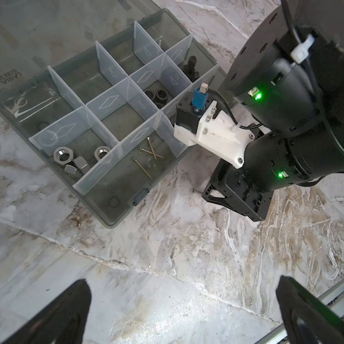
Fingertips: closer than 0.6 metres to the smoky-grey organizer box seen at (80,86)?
Yes.
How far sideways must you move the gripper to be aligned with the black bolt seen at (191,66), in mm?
17 millimetres right.
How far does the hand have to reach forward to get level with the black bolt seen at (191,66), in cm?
33.5 centimetres.
